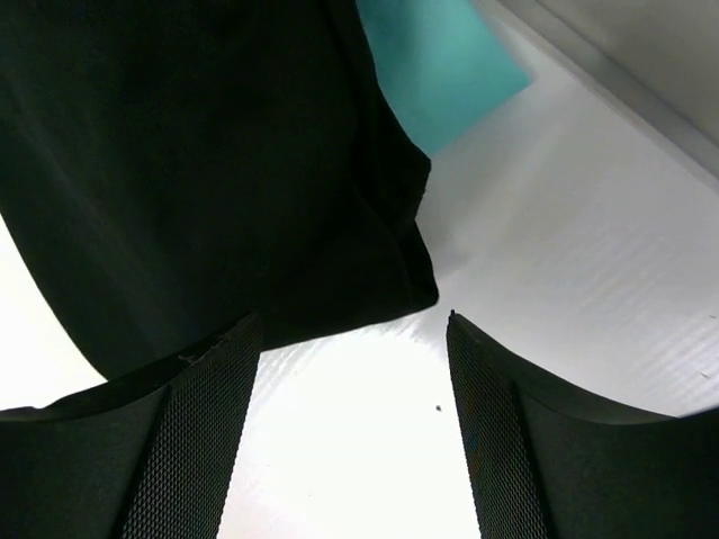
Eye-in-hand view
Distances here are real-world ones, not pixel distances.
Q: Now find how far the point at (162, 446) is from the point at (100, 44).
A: 13.7 centimeters
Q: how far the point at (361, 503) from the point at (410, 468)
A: 3.3 centimeters
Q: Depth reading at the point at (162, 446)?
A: 8.2 centimeters
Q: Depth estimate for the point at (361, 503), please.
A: 22.0 centimeters
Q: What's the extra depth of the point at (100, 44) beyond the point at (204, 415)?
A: 4.7 centimeters
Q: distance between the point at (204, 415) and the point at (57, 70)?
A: 13.9 centimeters
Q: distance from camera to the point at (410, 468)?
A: 21.0 centimeters
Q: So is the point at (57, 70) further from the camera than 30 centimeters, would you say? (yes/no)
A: No
